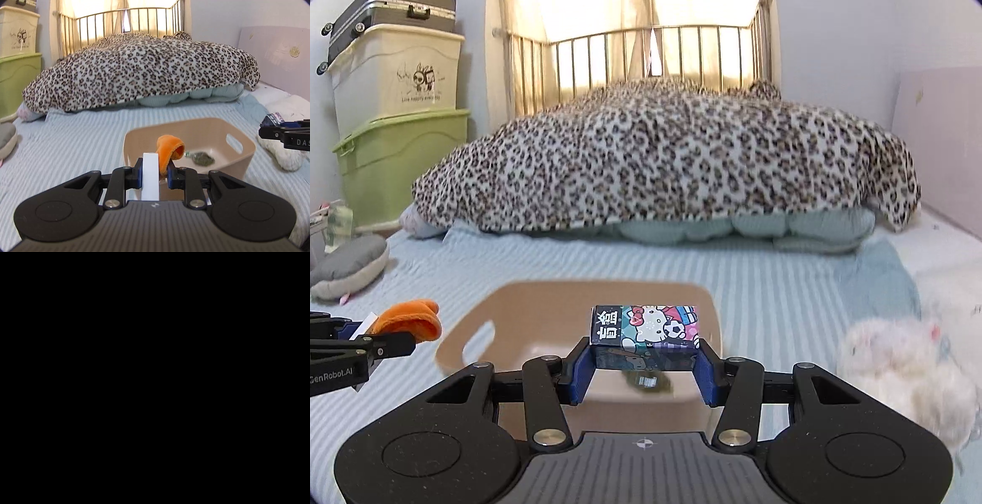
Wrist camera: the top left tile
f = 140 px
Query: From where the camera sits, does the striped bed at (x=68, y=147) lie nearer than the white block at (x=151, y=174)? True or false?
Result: False.
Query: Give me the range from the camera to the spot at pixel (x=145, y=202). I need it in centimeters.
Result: 6.1 cm.
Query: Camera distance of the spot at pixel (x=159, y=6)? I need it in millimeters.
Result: 1488 mm.
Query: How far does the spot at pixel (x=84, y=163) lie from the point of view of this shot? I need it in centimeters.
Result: 41.1 cm.
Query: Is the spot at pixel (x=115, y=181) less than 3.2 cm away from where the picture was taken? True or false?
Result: False.
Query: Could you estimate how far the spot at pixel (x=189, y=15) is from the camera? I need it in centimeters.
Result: 111.0 cm.
